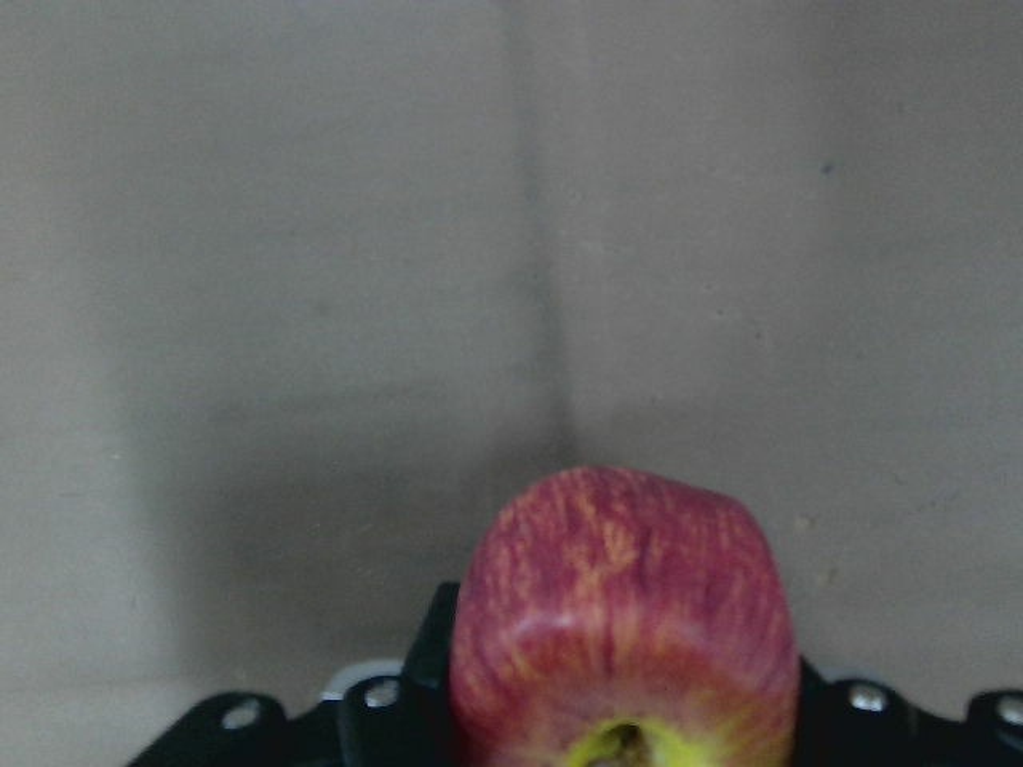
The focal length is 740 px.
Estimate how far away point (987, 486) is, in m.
0.156
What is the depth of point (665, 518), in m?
0.116
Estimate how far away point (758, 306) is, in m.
0.153
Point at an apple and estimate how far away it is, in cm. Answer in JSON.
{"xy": [624, 631], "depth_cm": 10.0}
